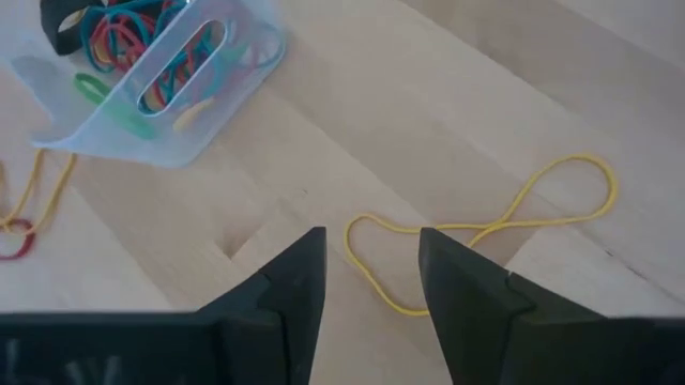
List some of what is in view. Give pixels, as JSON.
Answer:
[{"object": "loose yellow band", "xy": [483, 227]}]

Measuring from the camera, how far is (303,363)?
3.00 inches

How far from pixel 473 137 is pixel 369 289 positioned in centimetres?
10.1

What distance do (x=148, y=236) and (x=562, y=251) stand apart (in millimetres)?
241

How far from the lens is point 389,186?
0.197 m

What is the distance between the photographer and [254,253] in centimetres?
20.7

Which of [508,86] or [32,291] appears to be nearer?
[508,86]

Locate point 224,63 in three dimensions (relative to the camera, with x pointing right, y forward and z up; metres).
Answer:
(-0.074, 0.221, 0.081)

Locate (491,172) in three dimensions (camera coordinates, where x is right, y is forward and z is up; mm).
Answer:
(81, 187, 10)

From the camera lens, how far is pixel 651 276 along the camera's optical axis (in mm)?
164

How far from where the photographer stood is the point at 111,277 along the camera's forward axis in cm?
22.4

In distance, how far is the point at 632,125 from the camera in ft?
0.579

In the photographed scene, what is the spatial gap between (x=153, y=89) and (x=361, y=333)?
0.194 m

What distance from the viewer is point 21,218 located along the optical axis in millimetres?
247

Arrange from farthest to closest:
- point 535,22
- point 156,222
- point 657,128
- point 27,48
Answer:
point 27,48
point 156,222
point 535,22
point 657,128

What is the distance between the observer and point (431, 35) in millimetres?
207

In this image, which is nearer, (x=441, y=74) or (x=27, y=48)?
(x=441, y=74)

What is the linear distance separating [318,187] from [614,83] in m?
0.168
